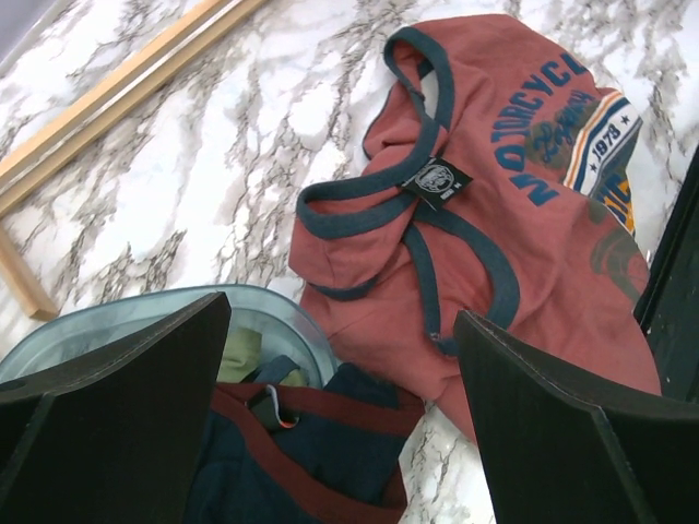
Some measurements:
**Question:** If I'm looking through this camera, how far away is the surface at x=546, y=459?
**Answer:** 7.6 cm

**Question:** Depth-wise, the surface at x=357, y=139 or the surface at x=659, y=374: which comes first?
**Answer:** the surface at x=659, y=374

**Question:** What's the range from the camera to the surface at x=20, y=40?
**Answer:** 51.7 cm

**Question:** Where along the depth axis is the surface at x=509, y=497, counting from the camera?
**Answer:** 9.6 cm

